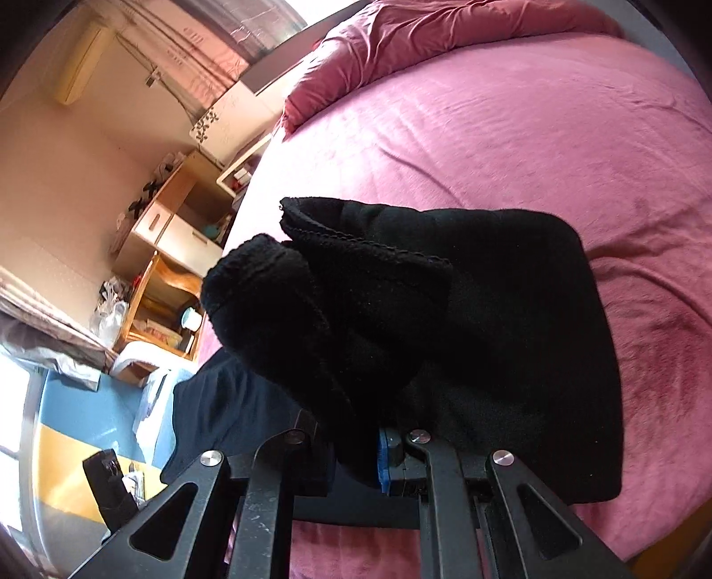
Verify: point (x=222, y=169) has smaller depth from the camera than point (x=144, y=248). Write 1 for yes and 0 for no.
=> 0
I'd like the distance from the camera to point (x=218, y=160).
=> 5 feet.
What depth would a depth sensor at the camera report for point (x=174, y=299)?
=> 5 feet.
